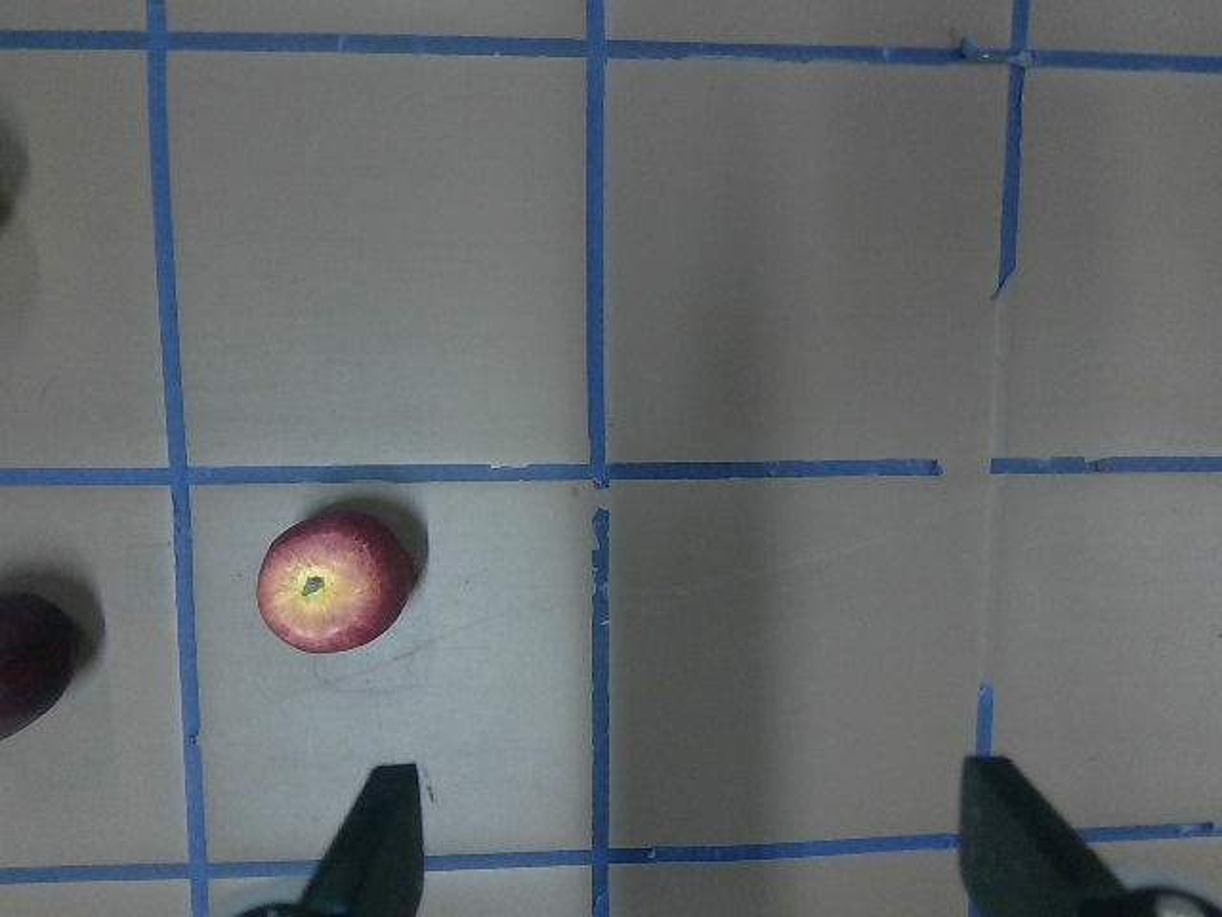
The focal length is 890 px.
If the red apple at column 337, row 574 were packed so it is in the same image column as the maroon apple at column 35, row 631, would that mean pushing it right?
No.
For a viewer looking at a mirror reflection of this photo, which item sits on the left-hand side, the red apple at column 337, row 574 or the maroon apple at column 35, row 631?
The red apple.
